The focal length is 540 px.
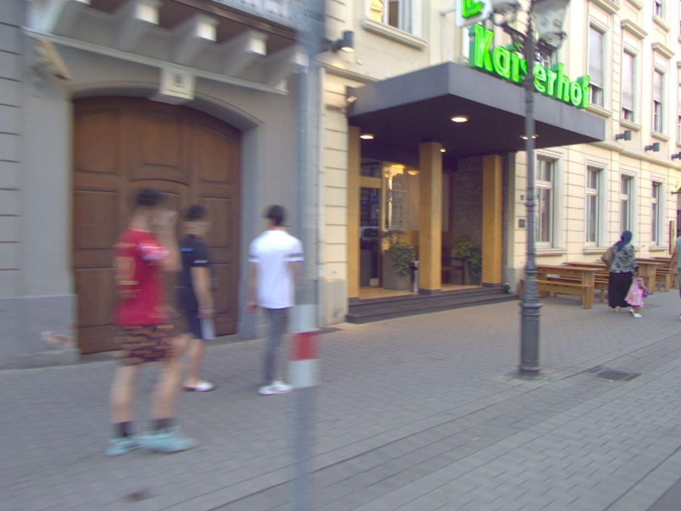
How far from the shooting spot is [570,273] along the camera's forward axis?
13.8m

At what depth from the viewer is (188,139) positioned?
7379 mm

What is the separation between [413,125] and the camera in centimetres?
991

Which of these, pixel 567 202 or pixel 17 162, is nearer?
pixel 17 162

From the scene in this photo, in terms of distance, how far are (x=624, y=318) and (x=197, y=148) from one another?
789 cm

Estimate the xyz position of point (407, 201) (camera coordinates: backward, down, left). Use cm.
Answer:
(-1234, -120, -152)

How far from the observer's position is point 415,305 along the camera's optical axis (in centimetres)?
990

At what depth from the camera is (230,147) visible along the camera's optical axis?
7898mm

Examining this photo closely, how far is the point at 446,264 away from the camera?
40.3ft

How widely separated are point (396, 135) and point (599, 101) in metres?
8.23

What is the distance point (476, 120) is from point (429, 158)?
1.45 meters

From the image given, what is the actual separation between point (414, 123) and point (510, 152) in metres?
3.84

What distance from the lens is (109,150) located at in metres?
6.63

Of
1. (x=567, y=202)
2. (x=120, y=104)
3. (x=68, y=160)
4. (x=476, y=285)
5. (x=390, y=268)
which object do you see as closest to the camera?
(x=68, y=160)

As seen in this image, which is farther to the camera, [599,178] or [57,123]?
[599,178]

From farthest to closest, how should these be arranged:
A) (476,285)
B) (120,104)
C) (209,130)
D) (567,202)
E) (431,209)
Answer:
1. (567,202)
2. (476,285)
3. (431,209)
4. (209,130)
5. (120,104)

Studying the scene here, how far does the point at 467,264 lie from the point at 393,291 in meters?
3.06

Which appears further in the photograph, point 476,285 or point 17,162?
point 476,285

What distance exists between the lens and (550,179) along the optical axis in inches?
550

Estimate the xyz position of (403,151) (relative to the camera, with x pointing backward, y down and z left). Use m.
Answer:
(-11.98, -2.23, -1.38)

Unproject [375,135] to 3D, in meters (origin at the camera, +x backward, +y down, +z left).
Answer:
(-10.83, -2.33, -0.69)

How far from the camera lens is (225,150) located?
780 cm

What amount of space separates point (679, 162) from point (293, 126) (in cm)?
1836
